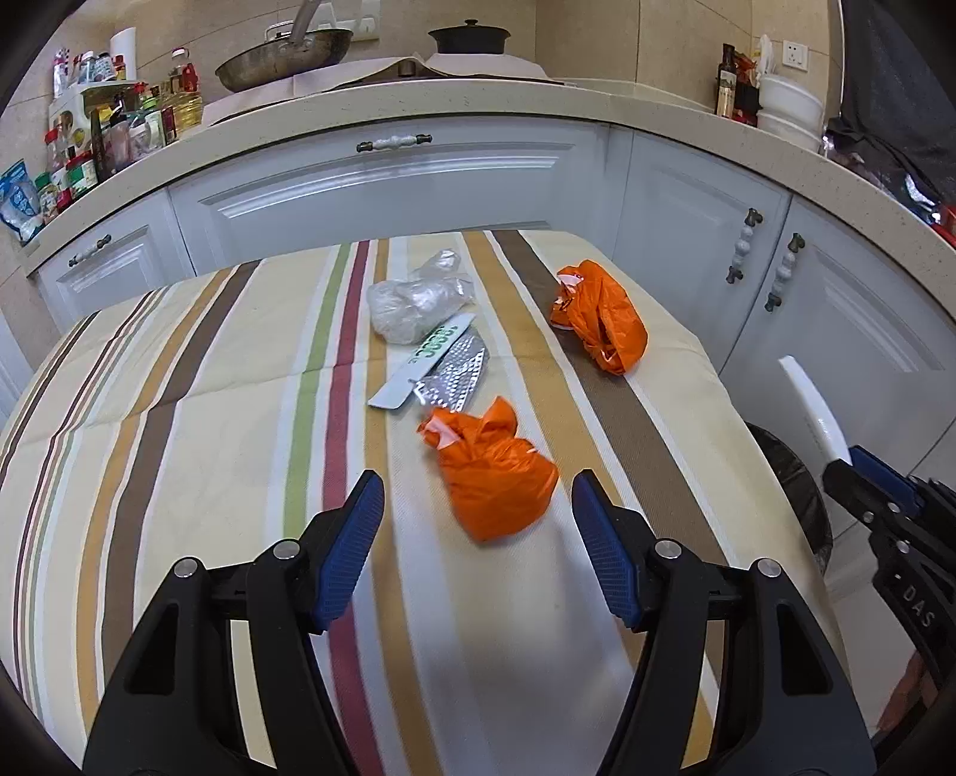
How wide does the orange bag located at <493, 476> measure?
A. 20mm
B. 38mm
B
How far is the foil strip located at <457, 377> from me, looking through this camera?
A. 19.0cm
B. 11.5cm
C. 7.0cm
A
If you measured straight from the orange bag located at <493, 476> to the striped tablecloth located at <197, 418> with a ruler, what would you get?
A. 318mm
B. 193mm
B
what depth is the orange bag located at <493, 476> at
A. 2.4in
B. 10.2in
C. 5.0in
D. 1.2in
C
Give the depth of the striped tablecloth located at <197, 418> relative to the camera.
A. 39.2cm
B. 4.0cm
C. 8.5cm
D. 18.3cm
D
